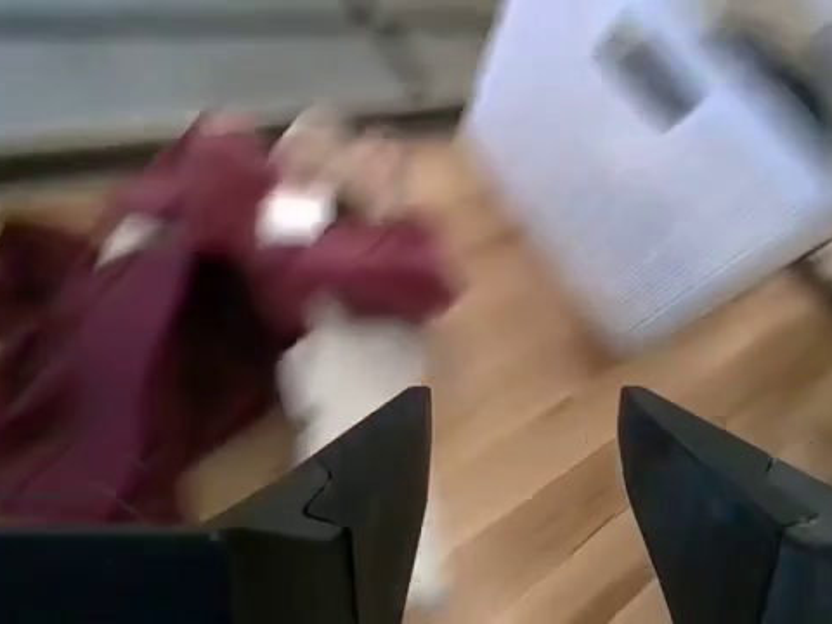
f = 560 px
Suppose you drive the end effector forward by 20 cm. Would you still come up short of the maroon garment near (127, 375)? no
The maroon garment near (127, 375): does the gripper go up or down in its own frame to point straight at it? Go down.
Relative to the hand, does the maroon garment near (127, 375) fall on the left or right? Hmm, left.
